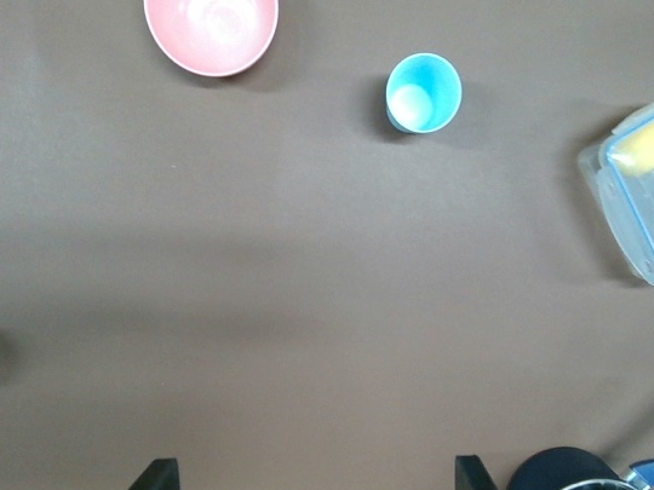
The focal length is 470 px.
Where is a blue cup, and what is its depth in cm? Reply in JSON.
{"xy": [424, 91], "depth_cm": 55.0}
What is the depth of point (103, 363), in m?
0.600
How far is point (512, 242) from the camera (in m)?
0.593
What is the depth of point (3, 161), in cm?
54.7
